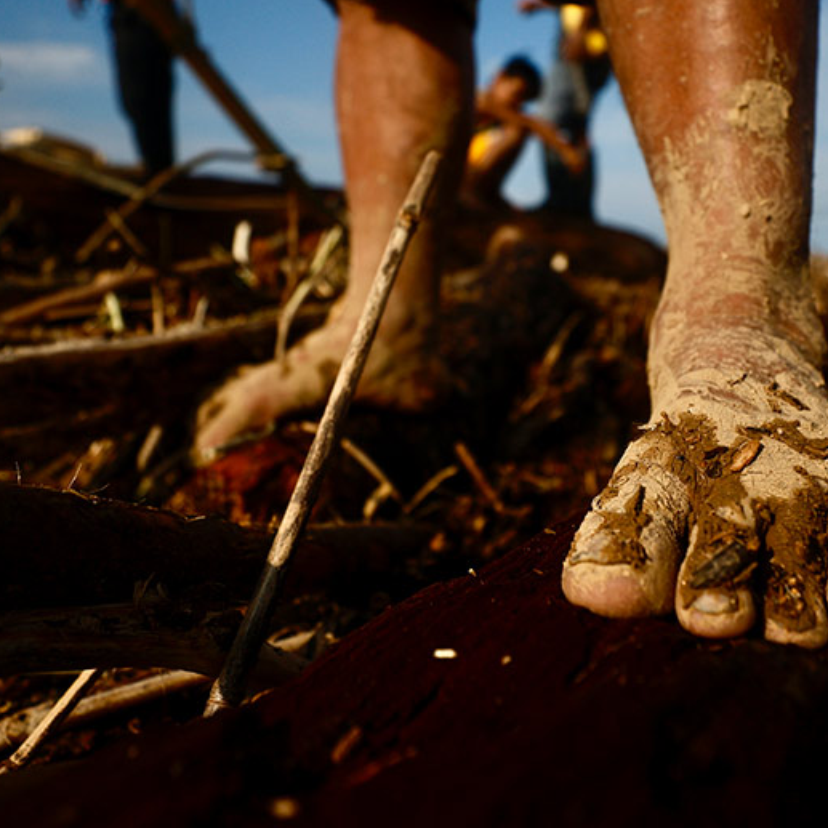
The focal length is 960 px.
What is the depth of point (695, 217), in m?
0.40
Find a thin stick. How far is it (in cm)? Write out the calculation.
Pixel: (319, 447)
Opposite edges: (213, 711), (436, 151)
Size in the image = sqrt((436 - 213)^2 + (711 - 151)^2) = 603 px
True size: about 19.8 cm
Distance from the camera = focal length * true size / size in the image = 960 * 19.8 / 603 = 31.5 cm
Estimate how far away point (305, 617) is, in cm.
41.9
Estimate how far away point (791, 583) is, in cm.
27.9
